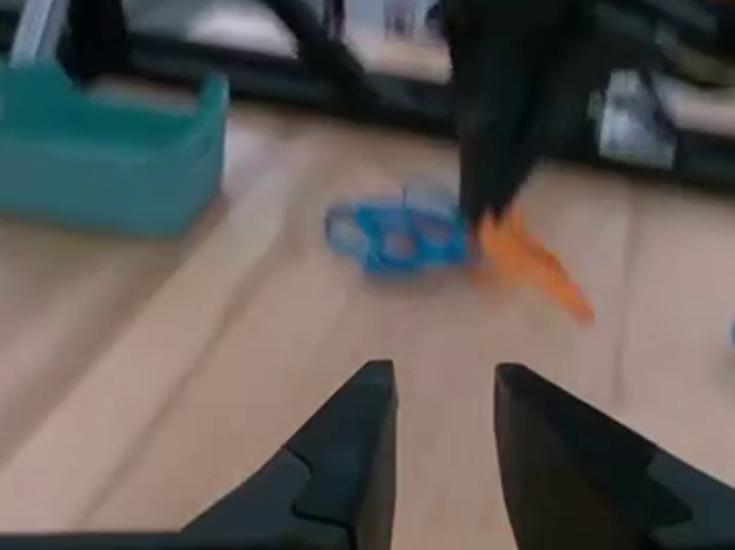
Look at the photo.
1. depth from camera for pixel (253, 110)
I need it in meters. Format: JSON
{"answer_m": 0.523}
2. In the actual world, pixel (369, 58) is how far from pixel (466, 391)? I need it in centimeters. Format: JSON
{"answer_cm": 39.6}
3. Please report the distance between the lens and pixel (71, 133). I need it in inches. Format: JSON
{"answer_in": 18.0}
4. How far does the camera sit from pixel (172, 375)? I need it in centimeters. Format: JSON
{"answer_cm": 31.4}
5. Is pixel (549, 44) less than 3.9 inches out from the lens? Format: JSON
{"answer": false}
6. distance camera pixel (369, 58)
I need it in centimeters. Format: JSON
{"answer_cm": 61.4}
